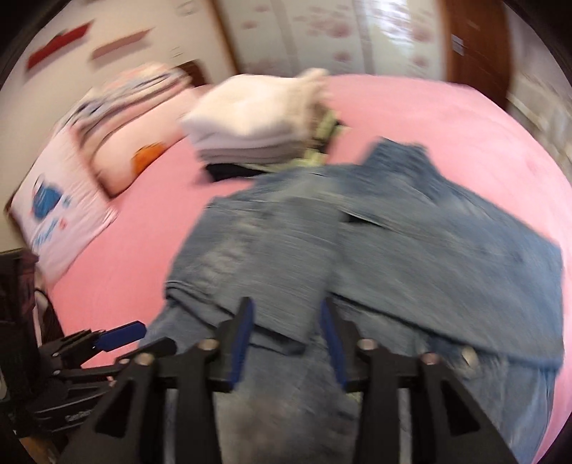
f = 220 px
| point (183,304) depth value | 0.24 m |
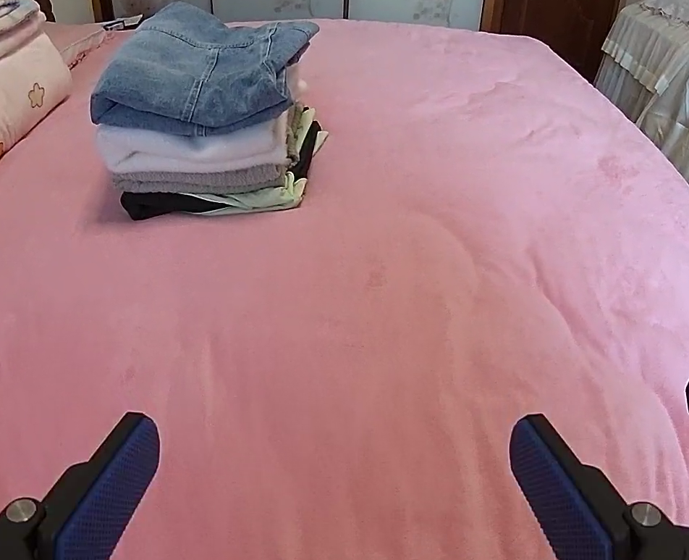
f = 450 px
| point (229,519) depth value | 0.30 m |
